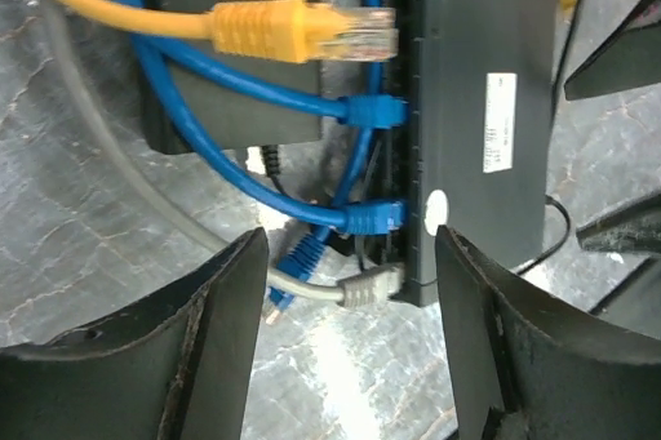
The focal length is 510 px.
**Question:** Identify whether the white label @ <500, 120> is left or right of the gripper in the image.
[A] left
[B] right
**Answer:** B

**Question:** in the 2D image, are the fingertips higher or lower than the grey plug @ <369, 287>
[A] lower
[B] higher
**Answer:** B

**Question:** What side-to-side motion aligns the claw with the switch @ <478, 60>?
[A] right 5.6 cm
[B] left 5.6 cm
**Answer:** A

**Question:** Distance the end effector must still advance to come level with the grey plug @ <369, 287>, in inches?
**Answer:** 0.7 in

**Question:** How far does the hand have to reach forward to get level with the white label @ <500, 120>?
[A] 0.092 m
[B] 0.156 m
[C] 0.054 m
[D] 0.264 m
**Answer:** A

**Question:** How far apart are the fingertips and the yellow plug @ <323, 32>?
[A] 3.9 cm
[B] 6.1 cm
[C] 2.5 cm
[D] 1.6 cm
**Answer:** B

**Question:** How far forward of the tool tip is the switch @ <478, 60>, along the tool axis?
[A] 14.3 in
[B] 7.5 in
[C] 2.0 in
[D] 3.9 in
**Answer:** D

